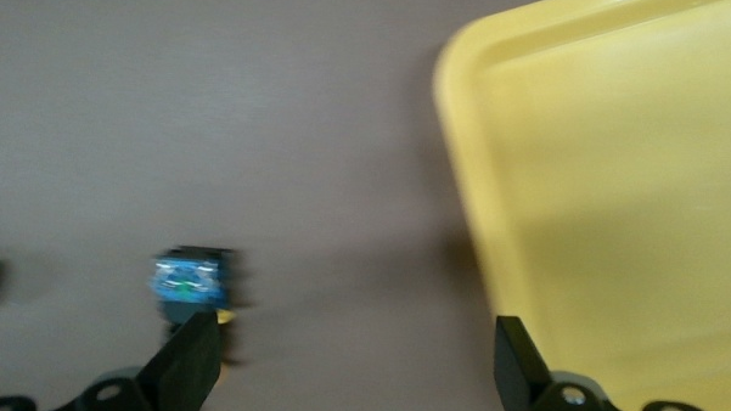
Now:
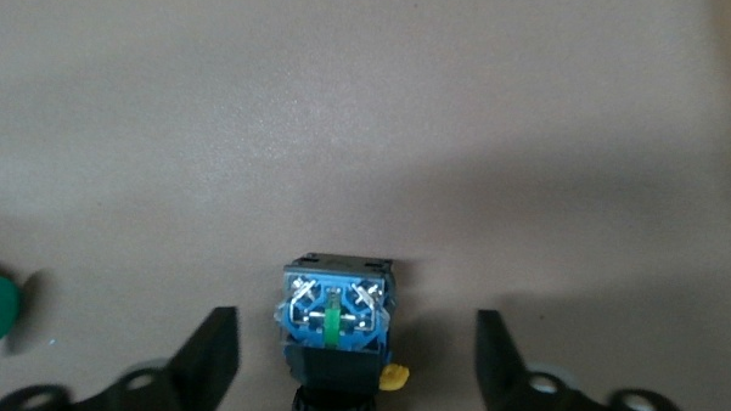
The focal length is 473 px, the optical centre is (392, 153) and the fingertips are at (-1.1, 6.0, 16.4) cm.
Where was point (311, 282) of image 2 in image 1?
[170, 265]
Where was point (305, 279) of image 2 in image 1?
[167, 263]
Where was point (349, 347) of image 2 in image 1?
[194, 300]
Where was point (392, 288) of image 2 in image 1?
[225, 267]
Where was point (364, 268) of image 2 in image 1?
[206, 256]
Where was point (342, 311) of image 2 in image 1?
[189, 281]
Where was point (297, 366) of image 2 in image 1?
[161, 311]
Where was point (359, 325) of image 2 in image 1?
[200, 288]
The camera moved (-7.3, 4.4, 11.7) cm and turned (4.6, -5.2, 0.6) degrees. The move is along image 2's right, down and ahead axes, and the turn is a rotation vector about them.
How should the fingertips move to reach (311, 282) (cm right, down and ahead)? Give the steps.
In image 1: (170, 265)
Lens distortion: small
Without the rotation = (170, 265) rotated by (-4.6, 5.2, -0.6) degrees = (217, 303)
Shift in x = 217 - 311 = -94 px
Pixels from centre = 217 - 392 = -175 px
Depth = (focal length · move right - pixels from centre · move ahead) / shift = (473 · (-7.3) - (-175) · 11.7) / (-94) = (-3452.9 - (-2047.5)) / (-94) = -1405.4 / (-94) = 15.0 cm
Right of the camera = (x - centre x) · depth / focal length = (311 - 392) · 15.0 / 473 = -2.6 cm
Down from the camera = (y - centre y) · depth / focal length = (282 - 153) · 15.0 / 473 = 4.1 cm
From the fingertips = (right, down, depth) - fingertips = (-2.6, 4.1, 15.0) - (-1.1, 6.0, 16.4) = (-1.5, -1.9, -1.4) cm
Between the fingers? no
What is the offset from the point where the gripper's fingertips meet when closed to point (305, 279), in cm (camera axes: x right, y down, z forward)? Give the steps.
In image 1: (167, 263)
Lens distortion: small
Without the rotation = (167, 263) rotated by (-4.6, 5.2, -0.6) degrees = (215, 301)
Shift in x = 215 - 305 = -90 px
Pixels from centre = 215 - 392 = -177 px
Depth = (focal length · move right - pixels from centre · move ahead) / shift = (473 · (-7.3) - (-177) · 11.7) / (-90) = (-3452.9 - (-2070.9)) / (-90) = -1382 / (-90) = 15.4 cm
Right of the camera = (x - centre x) · depth / focal length = (305 - 392) · 15.4 / 473 = -2.8 cm
Down from the camera = (y - centre y) · depth / focal length = (279 - 153) · 15.4 / 473 = 4.1 cm
From the fingertips = (right, down, depth) - fingertips = (-2.8, 4.1, 15.4) - (-1.1, 6.0, 16.4) = (-1.7, -1.9, -1.0) cm
Between the fingers? no
